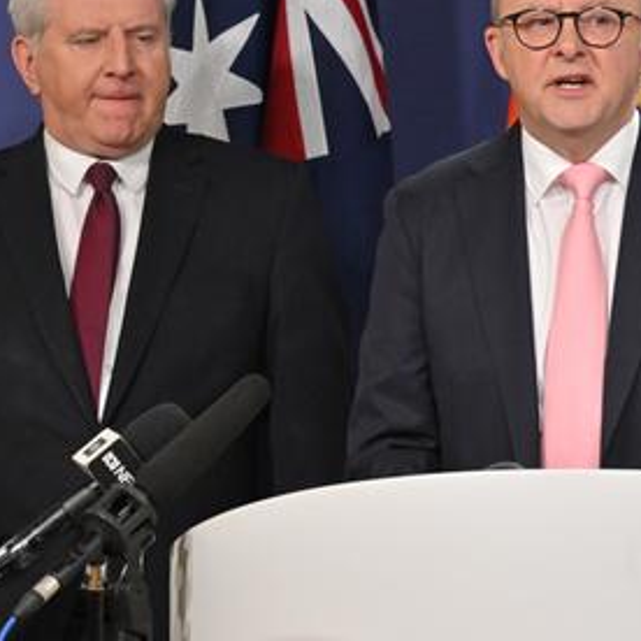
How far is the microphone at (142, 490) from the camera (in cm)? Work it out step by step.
Edge pixels: (0, 640), (266, 380)
True span across the view ≈ 38.8 cm
Span in the image = √((266 − 0)² + (640 − 380)²) = 372 px
Focal length ≈ 4290 px
Depth = focal length × true span ÷ span in the image = 4290 × 38.8 ÷ 372 = 447.5 cm
